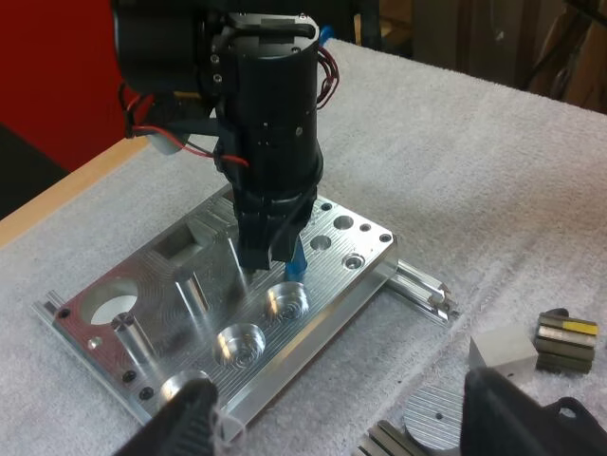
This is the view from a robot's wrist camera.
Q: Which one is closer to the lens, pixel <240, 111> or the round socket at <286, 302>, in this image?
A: Pixel <240, 111> sits closer.
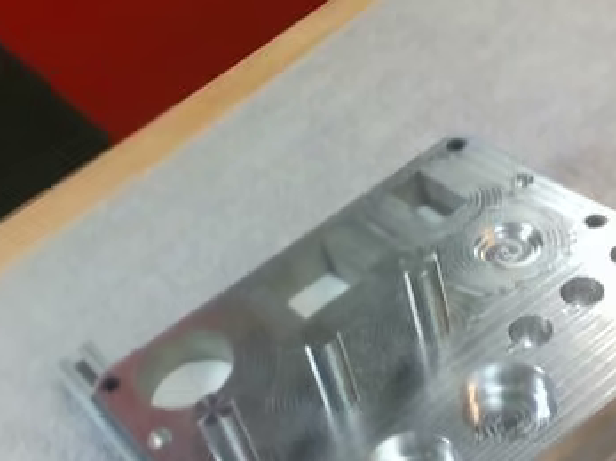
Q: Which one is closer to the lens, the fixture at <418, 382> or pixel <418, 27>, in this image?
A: The fixture at <418, 382> sits closer.
